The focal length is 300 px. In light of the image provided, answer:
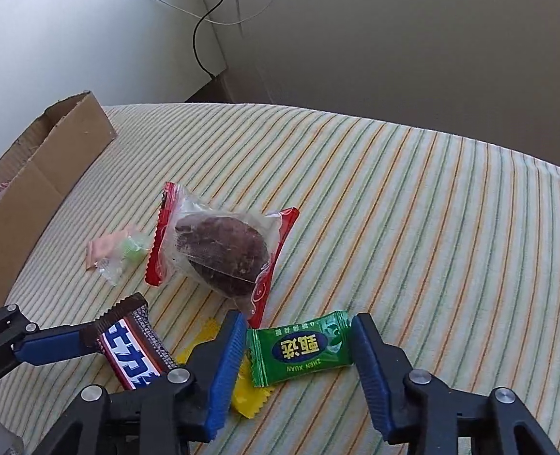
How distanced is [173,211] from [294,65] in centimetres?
49.2

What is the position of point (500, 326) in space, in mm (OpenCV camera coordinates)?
(99, 43, 101)

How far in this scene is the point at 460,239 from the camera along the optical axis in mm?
132

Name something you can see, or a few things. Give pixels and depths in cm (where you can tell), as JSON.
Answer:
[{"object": "open cardboard box", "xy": [27, 200]}, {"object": "green candy", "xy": [299, 348], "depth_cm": 11.6}]

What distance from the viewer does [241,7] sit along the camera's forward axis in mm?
459

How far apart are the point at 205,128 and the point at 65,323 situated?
0.193 metres

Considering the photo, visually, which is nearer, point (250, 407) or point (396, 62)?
point (250, 407)

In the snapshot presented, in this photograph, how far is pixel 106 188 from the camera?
233 mm

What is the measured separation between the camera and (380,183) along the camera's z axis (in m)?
0.166

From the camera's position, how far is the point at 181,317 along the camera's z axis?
0.472 feet

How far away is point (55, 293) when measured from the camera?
176mm

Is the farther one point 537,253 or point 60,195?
point 60,195

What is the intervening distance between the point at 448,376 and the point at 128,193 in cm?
24.3

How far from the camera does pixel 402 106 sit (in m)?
0.477

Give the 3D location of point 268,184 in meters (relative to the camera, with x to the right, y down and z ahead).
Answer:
(-0.007, -0.027, 0.185)

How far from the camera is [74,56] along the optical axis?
347 millimetres

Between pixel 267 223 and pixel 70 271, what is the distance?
0.169 metres

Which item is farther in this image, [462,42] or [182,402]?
[462,42]
